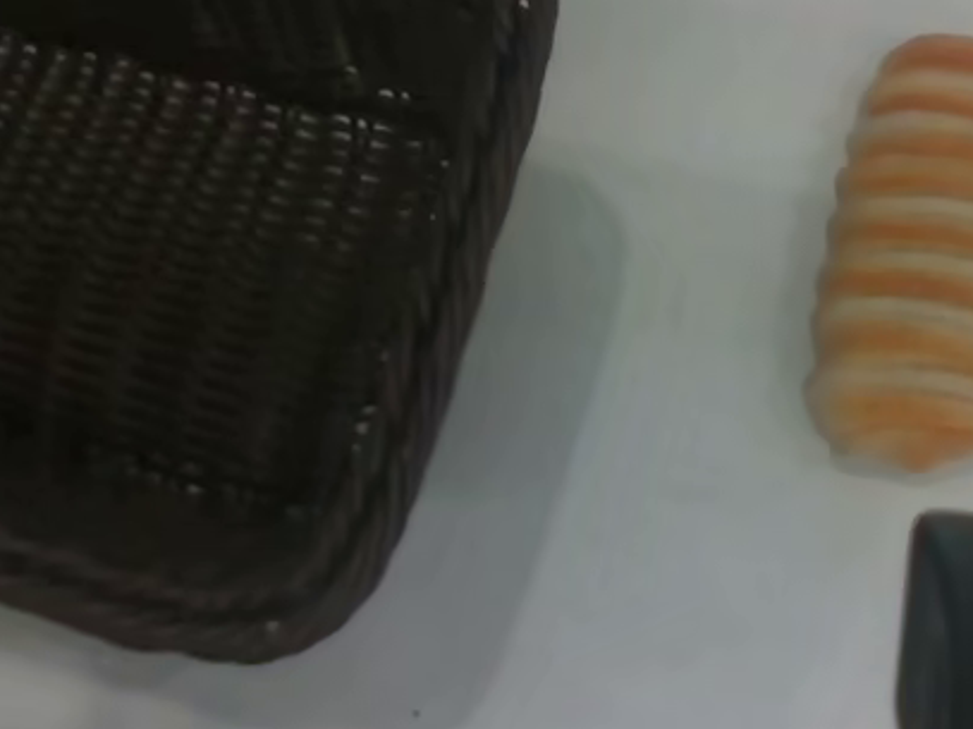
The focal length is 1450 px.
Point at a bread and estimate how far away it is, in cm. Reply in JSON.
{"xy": [926, 285], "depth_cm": 43.1}
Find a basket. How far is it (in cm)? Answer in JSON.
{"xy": [166, 101], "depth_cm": 51.4}
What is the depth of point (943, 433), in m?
0.42
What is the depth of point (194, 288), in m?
0.49
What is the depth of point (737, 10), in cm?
53.2
